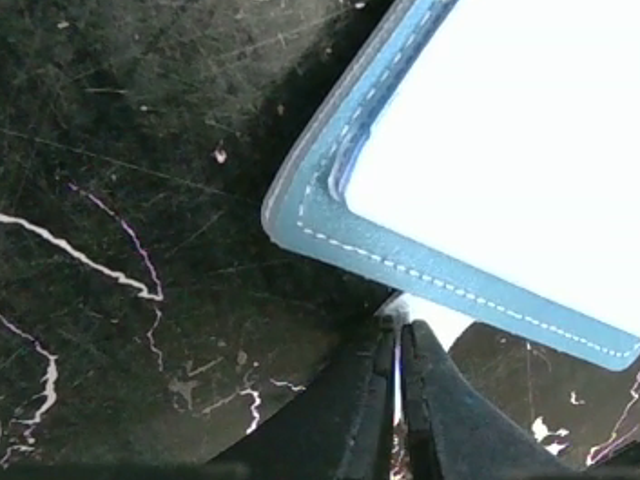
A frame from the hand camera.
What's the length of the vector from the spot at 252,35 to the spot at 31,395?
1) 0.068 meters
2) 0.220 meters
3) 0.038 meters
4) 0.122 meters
1
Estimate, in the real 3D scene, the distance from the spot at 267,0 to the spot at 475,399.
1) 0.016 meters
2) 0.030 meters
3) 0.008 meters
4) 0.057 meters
4
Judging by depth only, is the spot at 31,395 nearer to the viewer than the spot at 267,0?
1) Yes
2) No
2
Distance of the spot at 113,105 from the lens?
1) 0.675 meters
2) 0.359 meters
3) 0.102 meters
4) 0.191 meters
3
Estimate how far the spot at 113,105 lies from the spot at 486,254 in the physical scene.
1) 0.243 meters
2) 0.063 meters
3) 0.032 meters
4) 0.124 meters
2
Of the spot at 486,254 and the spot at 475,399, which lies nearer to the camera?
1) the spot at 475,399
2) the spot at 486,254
1
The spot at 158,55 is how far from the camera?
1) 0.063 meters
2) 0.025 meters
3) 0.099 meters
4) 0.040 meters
3
